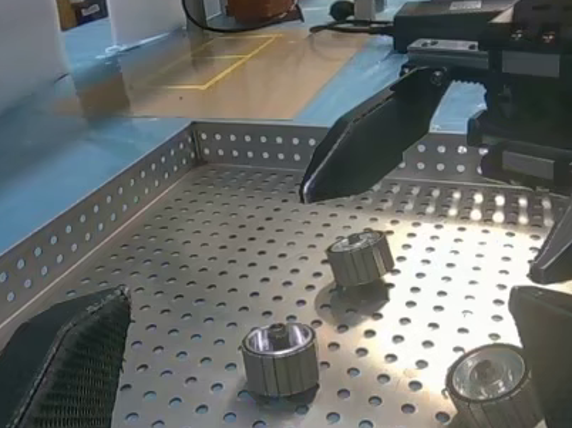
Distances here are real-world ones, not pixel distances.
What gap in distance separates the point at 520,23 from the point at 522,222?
0.20m

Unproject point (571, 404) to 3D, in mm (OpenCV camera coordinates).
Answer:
(44, 29, 84)

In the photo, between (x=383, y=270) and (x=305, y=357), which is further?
(x=383, y=270)

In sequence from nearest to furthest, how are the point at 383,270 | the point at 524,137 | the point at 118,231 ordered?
the point at 524,137 < the point at 383,270 < the point at 118,231

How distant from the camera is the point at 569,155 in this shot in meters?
0.20

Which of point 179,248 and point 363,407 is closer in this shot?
point 363,407

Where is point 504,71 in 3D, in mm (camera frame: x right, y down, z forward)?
(78, -51, 206)

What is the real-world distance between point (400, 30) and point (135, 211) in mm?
444

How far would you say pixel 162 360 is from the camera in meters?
0.28

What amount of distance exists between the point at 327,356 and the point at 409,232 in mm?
127

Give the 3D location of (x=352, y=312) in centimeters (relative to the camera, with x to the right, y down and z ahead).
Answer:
(3.7, 5.5, 30.8)

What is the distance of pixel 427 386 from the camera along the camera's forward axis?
0.25 m

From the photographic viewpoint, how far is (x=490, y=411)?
0.692 ft

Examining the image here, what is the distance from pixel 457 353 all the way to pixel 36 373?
9.58 inches

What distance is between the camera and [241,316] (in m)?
0.31

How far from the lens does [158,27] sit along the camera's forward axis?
0.94m

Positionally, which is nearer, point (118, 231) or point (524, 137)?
point (524, 137)

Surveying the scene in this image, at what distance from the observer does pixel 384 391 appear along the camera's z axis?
0.832 feet

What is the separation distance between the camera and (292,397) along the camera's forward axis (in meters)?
0.26

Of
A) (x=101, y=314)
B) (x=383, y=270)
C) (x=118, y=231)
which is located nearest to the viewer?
(x=101, y=314)

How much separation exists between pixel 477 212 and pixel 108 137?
0.39 metres

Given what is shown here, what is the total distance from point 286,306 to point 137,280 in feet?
0.34

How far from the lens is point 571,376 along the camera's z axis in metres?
0.08
